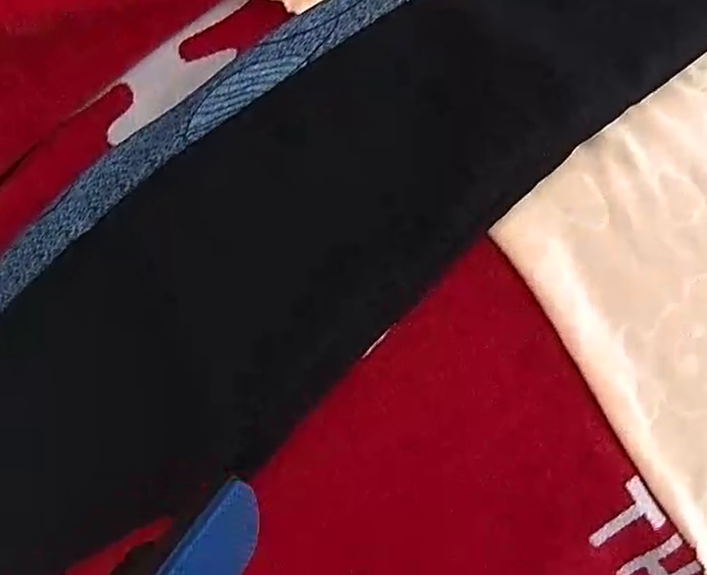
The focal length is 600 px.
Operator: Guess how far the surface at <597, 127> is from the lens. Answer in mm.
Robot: 287
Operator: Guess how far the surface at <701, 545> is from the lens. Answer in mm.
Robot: 252
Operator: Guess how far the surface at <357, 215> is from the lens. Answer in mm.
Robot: 304
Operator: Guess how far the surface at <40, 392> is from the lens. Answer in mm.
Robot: 334
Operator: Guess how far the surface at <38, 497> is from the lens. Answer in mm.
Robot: 323
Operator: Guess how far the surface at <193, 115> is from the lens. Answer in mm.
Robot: 333
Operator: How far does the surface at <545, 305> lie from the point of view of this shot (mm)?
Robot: 283
